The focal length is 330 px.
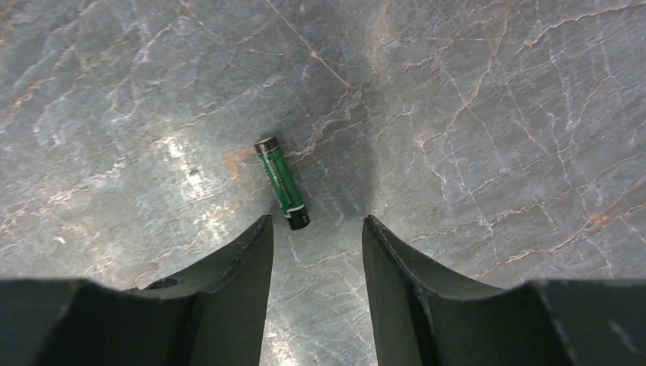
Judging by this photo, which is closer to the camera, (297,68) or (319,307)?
(297,68)

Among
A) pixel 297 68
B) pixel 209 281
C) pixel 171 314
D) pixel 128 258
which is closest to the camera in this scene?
pixel 171 314

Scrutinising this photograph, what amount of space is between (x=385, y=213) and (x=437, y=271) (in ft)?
0.243

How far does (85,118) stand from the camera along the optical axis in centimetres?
13.5

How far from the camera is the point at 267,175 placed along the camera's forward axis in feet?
0.474

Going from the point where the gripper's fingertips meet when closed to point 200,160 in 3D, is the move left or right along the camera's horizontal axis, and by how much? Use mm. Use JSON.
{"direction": "left", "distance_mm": 51}

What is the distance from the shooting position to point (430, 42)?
13.3cm

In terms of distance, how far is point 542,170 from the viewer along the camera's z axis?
0.156 metres

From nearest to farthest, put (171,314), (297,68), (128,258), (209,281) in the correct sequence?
(171,314), (209,281), (297,68), (128,258)

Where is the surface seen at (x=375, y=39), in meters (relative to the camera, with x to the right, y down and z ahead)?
(0.022, -0.058, 0.131)

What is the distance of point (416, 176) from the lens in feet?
0.501

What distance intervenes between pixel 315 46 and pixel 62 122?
10.9cm

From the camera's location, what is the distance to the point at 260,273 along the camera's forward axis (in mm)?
99

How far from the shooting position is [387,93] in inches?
5.47

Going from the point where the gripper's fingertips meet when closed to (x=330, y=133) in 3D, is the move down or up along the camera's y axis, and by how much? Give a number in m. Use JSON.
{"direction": "up", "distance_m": 0.039}

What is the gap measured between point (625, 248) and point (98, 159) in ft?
0.869

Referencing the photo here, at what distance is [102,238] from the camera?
15.3 cm

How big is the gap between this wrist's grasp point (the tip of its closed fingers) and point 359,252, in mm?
31

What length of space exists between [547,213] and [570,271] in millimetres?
42

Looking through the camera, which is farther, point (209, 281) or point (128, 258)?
point (128, 258)

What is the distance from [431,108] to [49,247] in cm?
18.7

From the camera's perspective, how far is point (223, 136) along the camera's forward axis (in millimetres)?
141

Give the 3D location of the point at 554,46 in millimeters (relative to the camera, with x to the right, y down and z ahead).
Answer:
(98, -58, 137)

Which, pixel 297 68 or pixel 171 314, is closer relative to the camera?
pixel 171 314

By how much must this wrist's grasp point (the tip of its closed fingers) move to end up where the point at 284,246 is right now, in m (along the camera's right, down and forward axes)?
(-0.016, 0.014, 0.012)

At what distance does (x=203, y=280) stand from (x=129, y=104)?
9.5 centimetres

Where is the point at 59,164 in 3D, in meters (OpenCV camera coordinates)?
(-0.113, -0.009, 0.140)
